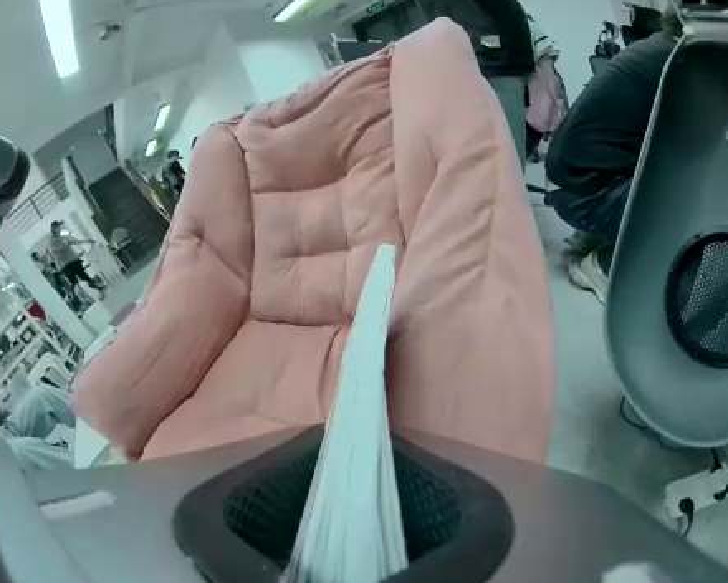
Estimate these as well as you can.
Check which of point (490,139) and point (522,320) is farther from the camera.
Point (490,139).
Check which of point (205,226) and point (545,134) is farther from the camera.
Point (545,134).
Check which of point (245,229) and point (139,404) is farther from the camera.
Point (245,229).
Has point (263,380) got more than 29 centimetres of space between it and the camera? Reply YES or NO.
YES.
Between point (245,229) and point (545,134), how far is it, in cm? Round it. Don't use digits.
One hundred fifty-six centimetres.
